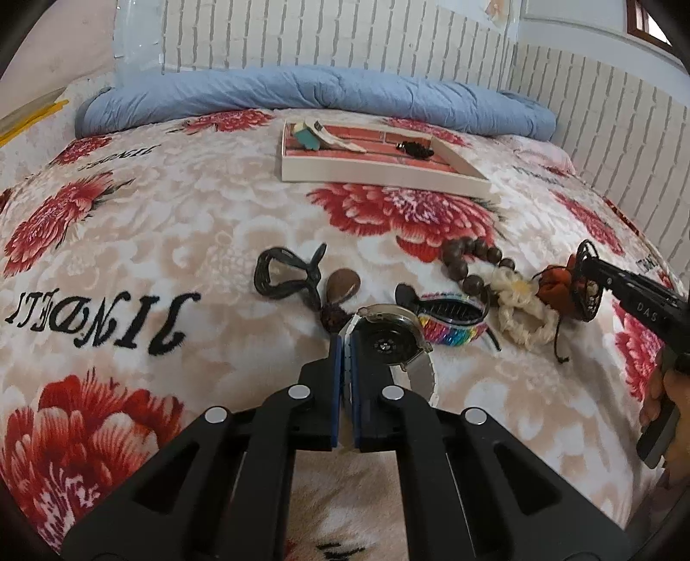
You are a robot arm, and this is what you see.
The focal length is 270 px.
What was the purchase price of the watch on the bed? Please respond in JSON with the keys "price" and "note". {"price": null, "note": "The purchase price cannot be determined from the photo."}
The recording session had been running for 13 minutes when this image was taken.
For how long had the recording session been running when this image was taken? 13 minutes
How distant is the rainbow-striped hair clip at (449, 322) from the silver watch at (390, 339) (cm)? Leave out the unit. 5.8
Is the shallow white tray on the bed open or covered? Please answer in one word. Open
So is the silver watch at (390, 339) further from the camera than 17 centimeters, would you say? nope
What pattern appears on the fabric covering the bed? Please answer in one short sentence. The fabric has large red flowers on a pale background, with some dark lettering.
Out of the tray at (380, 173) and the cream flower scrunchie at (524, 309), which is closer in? cream flower scrunchie
